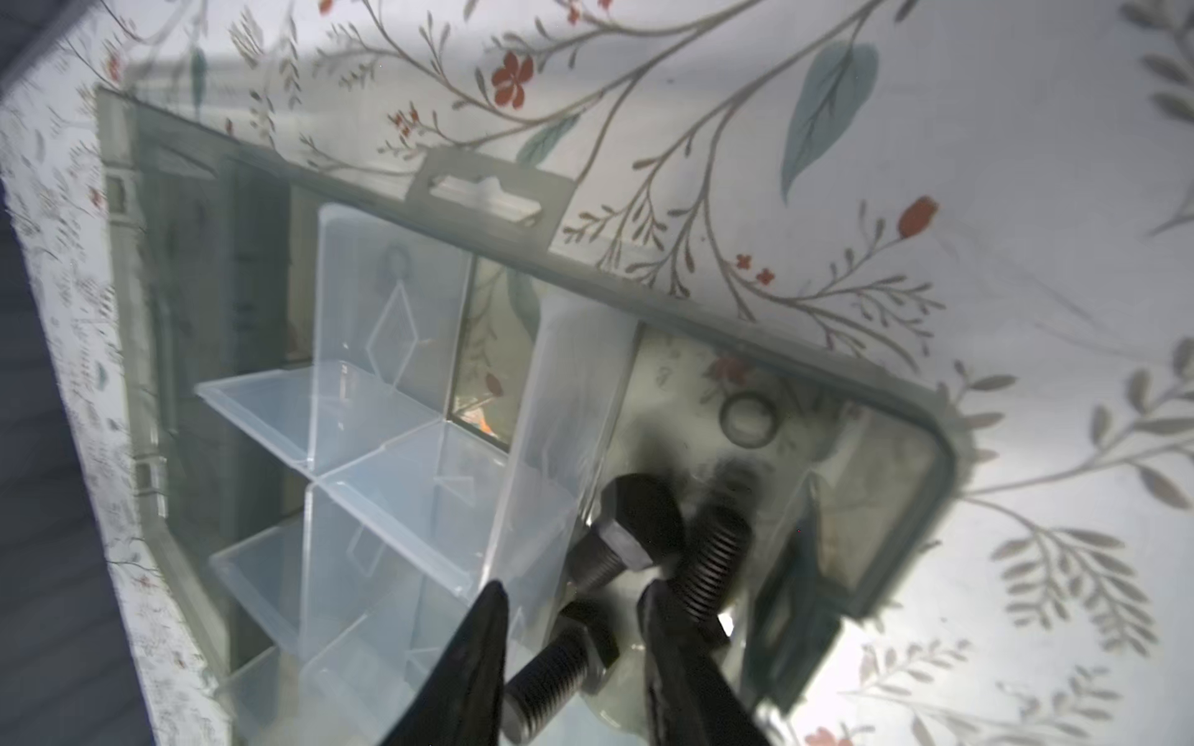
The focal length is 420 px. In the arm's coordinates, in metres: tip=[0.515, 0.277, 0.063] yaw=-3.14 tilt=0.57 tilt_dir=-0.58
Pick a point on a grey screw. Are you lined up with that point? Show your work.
Grey screw: at (632, 537)
Spot straight below the gripper: (610, 548)
Error right in the image ≈ 0.006 m
Error up in the image ≈ 0.004 m
Image right, in the arm's axes = (cos(yaw), sin(yaw)) = (cos(-3.14), sin(-3.14)) = (-1.000, -0.002)
Image up, in the arm's axes = (-sin(yaw), cos(yaw)) = (0.002, -1.000)
Move = error right * image right + error up * image up = 0.006 * (-1.000, -0.002) + 0.004 * (0.002, -1.000) = (-0.006, -0.004) m
Target = tip + move = (0.515, 0.277) + (-0.006, -0.004) = (0.509, 0.273) m
Distance to move = sqrt((-0.006)^2 + (-0.004)^2) = 0.007 m
Lined up (within 0.02 m)? 0.007 < 0.02, so yes
